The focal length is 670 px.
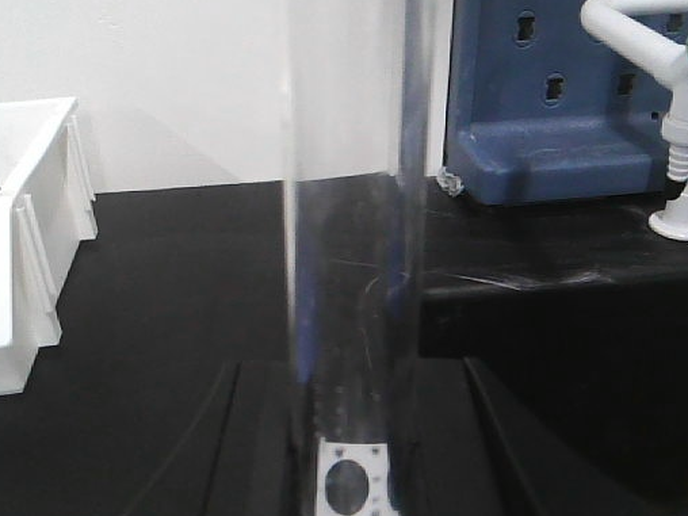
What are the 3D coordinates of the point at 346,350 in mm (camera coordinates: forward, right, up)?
(92, 0, -13)

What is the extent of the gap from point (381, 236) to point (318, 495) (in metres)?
0.038

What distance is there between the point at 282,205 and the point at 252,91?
0.345 feet

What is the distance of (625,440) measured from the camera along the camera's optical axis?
0.563 metres

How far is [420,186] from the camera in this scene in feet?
0.289

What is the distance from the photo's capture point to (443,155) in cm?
62.8

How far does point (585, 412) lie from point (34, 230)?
1.393 ft

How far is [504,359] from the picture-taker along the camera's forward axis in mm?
500

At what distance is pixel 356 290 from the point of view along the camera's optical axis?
9.0cm

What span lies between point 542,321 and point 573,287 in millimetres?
33

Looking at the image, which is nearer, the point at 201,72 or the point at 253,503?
the point at 253,503

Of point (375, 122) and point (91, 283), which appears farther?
point (91, 283)

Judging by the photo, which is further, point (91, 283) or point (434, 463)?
point (91, 283)

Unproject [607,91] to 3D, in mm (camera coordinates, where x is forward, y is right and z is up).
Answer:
(601, 237, 150)

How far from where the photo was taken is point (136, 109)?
59.2 centimetres

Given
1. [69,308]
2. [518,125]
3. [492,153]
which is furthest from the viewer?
[518,125]

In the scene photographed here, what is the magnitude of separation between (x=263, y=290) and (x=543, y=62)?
31.8 cm

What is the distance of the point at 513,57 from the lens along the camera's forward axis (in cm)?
57.6

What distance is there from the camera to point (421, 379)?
4.06 inches

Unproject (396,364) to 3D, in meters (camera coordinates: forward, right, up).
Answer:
(0.093, 0.007, -0.015)

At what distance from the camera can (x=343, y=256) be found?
8.7cm

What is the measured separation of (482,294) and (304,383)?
39.4 cm

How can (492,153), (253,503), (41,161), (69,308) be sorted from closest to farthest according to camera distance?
(253,503) < (41,161) < (69,308) < (492,153)
